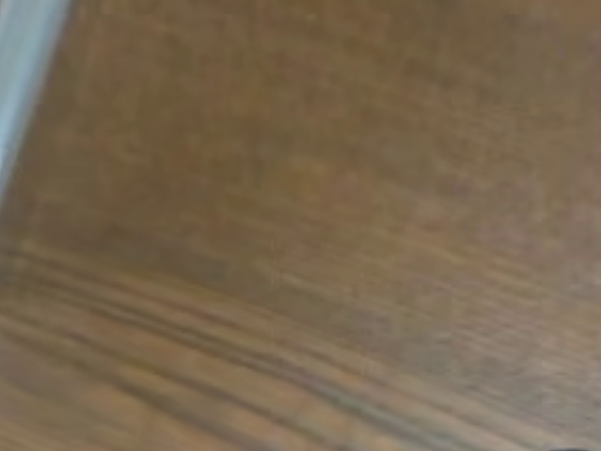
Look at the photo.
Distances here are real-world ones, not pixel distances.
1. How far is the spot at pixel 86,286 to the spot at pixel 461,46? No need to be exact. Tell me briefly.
Close to 12 centimeters.
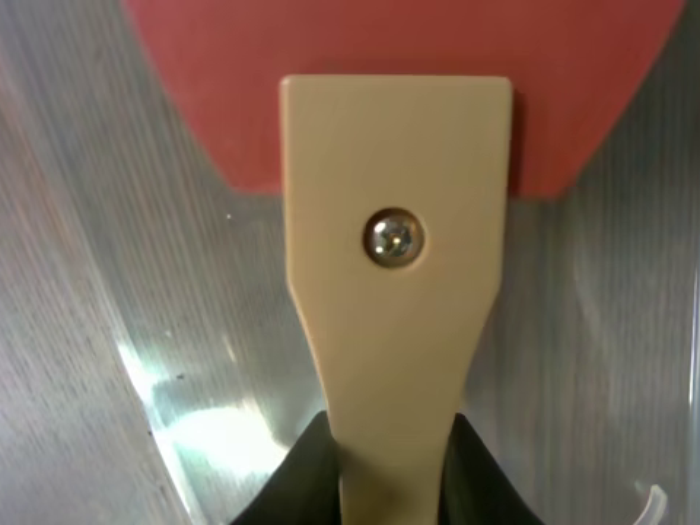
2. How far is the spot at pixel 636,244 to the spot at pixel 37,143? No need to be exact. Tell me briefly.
Close to 16 centimeters.
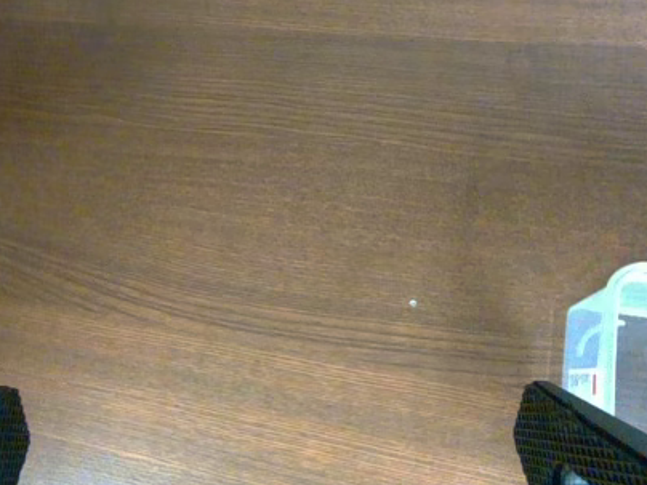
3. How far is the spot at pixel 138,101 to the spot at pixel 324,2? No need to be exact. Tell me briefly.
Close to 19 centimeters.
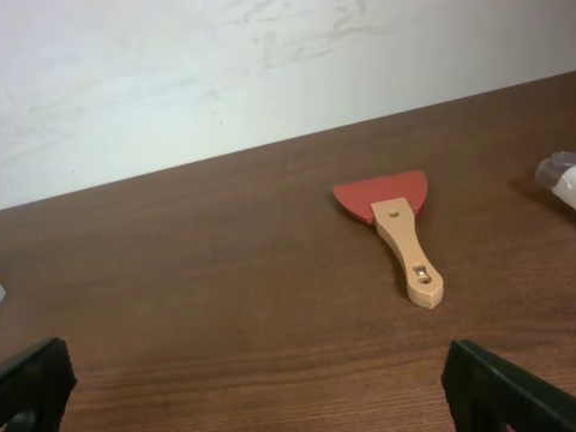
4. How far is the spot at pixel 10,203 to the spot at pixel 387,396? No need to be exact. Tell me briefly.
Close to 70 centimeters.
